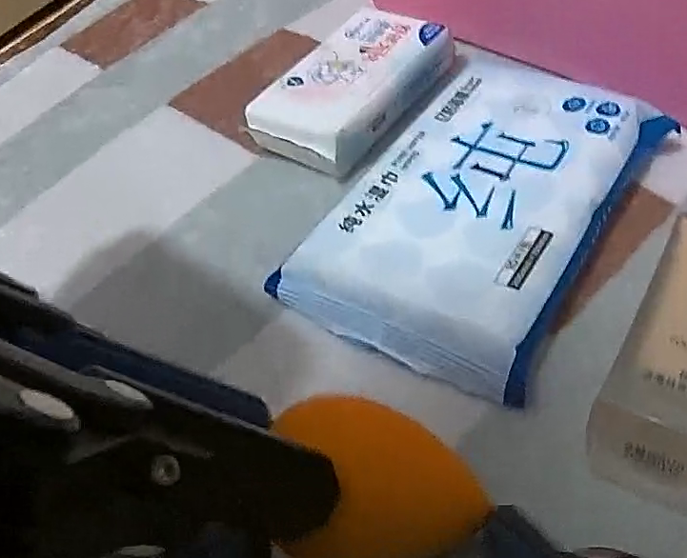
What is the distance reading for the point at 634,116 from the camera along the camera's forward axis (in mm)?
210

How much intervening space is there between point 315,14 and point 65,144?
0.131 metres

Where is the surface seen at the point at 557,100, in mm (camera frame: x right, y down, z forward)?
(70, -60, 223)

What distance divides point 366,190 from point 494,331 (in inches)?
2.68

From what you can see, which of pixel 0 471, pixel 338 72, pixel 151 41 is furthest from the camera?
pixel 151 41

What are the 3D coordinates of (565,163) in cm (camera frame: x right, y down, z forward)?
(6.5, -3.5, 20.0)

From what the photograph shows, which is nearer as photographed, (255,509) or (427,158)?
(255,509)

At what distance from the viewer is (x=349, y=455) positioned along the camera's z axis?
0.140 metres

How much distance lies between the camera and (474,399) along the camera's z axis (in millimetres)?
179

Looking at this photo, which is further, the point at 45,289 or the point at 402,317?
the point at 45,289

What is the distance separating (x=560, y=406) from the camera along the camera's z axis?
0.568 ft

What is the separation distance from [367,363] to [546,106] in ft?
0.343

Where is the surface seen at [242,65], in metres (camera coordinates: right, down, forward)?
(-0.045, -0.097, 0.308)

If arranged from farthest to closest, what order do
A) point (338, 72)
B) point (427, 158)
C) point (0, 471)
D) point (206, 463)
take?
point (338, 72)
point (427, 158)
point (206, 463)
point (0, 471)

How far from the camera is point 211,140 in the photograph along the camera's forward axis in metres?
0.275

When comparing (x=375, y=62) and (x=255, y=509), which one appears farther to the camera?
(x=375, y=62)

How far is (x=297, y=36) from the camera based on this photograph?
1.034 feet

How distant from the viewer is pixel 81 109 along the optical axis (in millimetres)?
316

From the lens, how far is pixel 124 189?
10.50 inches

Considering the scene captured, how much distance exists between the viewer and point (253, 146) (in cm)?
26.6

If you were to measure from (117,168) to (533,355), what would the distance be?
0.606 ft

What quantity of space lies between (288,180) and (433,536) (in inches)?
5.73

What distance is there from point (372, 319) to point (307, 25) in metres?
0.187
